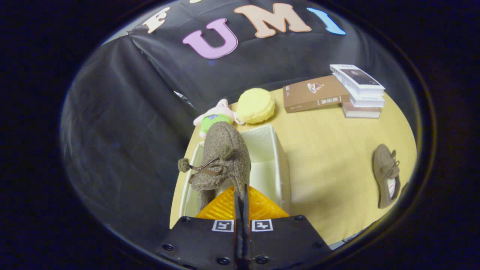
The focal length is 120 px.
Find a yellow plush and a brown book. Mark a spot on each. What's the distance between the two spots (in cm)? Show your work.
Yellow plush: pixel (255, 107), depth ≈ 43.6 cm
Brown book: pixel (319, 92), depth ≈ 37.4 cm
Difference in the image plane ≈ 25.7 cm
Depth difference = 43.6 − 37.4 = 6.2 cm
Distance = √(difference in the image plane² + depth difference²) = √(25.7² + 6.2²) = 26.4 cm
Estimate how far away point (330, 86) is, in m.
0.355
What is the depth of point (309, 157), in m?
0.328
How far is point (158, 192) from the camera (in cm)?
47.2
